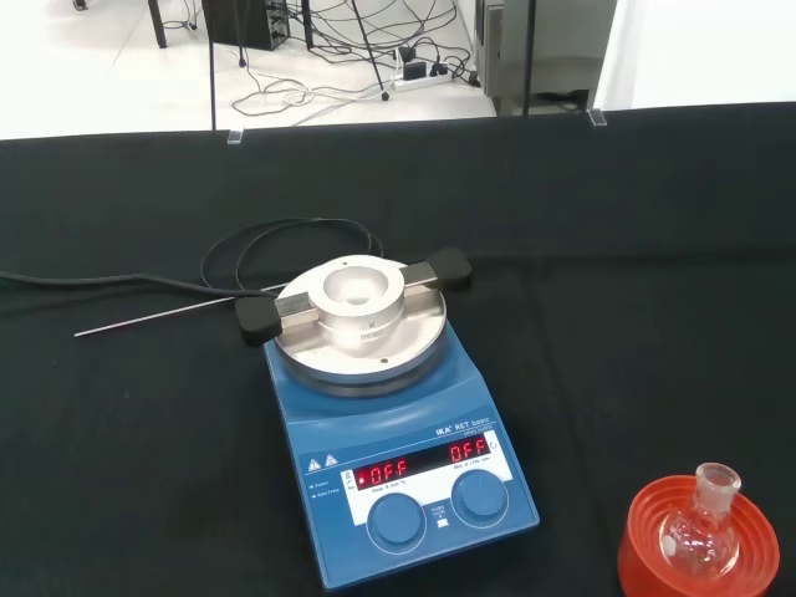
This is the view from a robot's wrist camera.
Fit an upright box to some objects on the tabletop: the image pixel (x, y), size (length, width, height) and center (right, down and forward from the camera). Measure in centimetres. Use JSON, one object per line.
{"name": "blue hotplate stirrer", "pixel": [403, 455], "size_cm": [22.5, 17.6, 11.5], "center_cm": [-1.1, 8.3, 57.8]}

